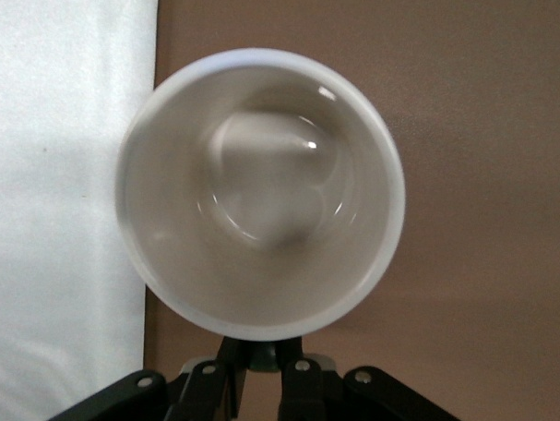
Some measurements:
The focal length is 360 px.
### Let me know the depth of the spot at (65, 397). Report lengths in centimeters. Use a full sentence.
The estimated depth of the spot at (65, 397) from the camera is 23.4 centimeters.

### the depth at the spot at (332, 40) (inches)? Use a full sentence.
Along the camera's viewing axis, the spot at (332, 40) is 7.2 inches out.

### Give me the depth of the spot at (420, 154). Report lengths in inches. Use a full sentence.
Seen from the camera, the spot at (420, 154) lies at a depth of 7.5 inches.

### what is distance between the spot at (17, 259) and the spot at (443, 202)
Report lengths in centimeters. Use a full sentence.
The 3D distance between the spot at (17, 259) and the spot at (443, 202) comes to 25.4 centimeters.

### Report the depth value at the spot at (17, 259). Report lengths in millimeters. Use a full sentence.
Along the camera's viewing axis, the spot at (17, 259) is 220 millimeters out.

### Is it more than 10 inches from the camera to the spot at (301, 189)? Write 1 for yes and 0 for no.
0

